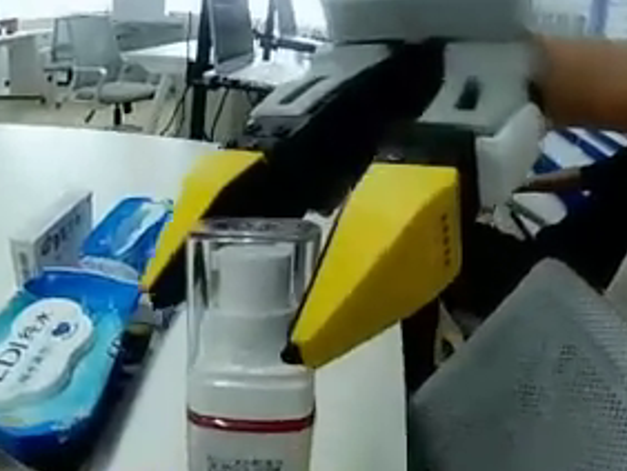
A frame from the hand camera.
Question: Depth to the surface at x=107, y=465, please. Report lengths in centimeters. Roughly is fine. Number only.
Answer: 25

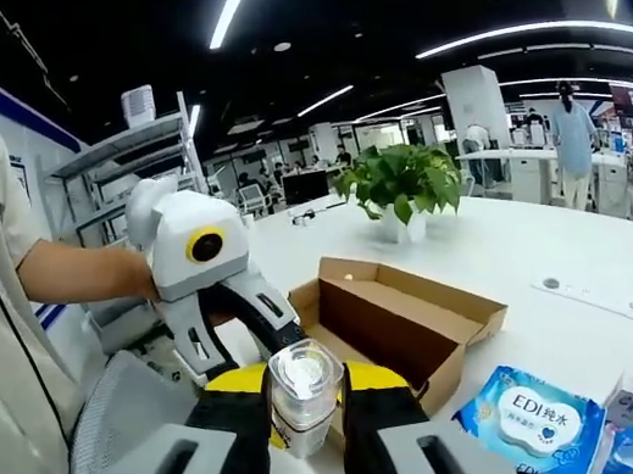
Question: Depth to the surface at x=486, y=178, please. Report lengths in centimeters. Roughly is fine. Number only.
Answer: 374

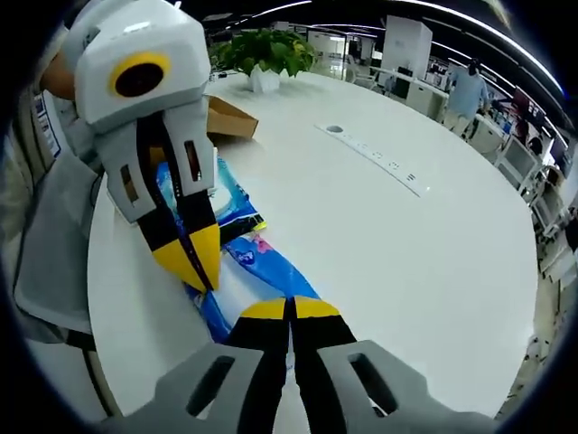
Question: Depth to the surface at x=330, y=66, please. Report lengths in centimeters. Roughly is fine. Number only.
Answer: 412

